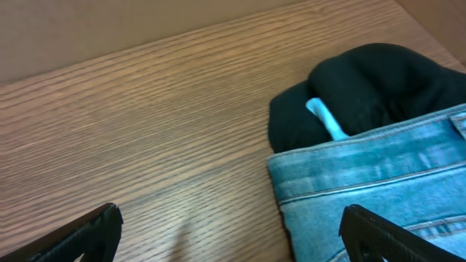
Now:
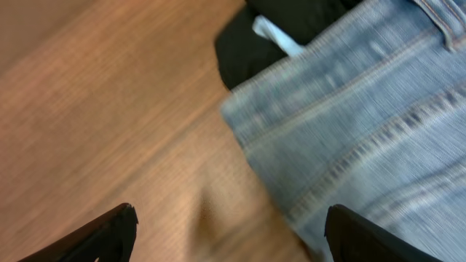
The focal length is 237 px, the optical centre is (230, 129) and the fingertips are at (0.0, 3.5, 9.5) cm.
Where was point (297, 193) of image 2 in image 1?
[326, 257]
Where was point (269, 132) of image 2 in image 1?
[315, 195]
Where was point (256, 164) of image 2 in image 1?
[295, 219]
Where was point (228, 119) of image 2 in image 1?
[278, 171]
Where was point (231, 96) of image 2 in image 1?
[288, 150]
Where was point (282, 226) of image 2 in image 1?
out of view
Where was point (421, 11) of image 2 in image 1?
[465, 143]
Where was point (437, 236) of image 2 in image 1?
out of view
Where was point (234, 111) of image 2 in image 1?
[288, 165]
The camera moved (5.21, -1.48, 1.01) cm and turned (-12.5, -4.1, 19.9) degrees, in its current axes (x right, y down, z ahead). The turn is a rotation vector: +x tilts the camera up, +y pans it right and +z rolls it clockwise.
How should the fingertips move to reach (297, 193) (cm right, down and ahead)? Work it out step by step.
Match in image 1: (326, 257)
Lens distortion: small
With the camera's turn undone = (326, 257) rotated by (12.5, 4.1, -19.9) degrees = (367, 160)
Parallax in x = 367 - 297 = 70 px
Pixels from centre = 367 - 230 = 137 px
Depth = (focal length * move right - pixels from centre * move ahead) / parallax = (237 * 5.21 - 137 * 1.01) / 70 = (1234.77 - 138.37) / 70 = 1096.4 / 70 = 15.7 cm
Right of the camera = (x - centre x) * depth / focal length = (297 - 230) * 15.7 / 237 = 4.4 cm
Down from the camera = (y - centre y) * depth / focal length = (193 - 129) * 15.7 / 237 = 4.2 cm
From the fingertips = (right, down, depth) - fingertips = (4.4, 4.2, 15.7) - (0.0, 3.5, 9.5) = (4.4, 0.7, 6.2) cm
If I closed now, would that point be between the fingertips? no
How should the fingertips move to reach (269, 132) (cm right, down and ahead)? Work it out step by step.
Match in image 1: (315, 195)
Lens distortion: small
With the camera's turn undone = (315, 195) rotated by (12.5, 4.1, -19.9) degrees = (341, 108)
Parallax in x = 341 - 269 = 72 px
Pixels from centre = 341 - 230 = 111 px
Depth = (focal length * move right - pixels from centre * move ahead) / parallax = (237 * 5.21 - 111 * 1.01) / 72 = (1234.77 - 112.11) / 72 = 1122.66 / 72 = 15.6 cm
Right of the camera = (x - centre x) * depth / focal length = (269 - 230) * 15.6 / 237 = 2.6 cm
Down from the camera = (y - centre y) * depth / focal length = (132 - 129) * 15.6 / 237 = 0.2 cm
From the fingertips = (right, down, depth) - fingertips = (2.6, 0.2, 15.6) - (0.0, 3.5, 9.5) = (2.6, -3.3, 6.1) cm
If I closed now, would that point be between the fingertips? no
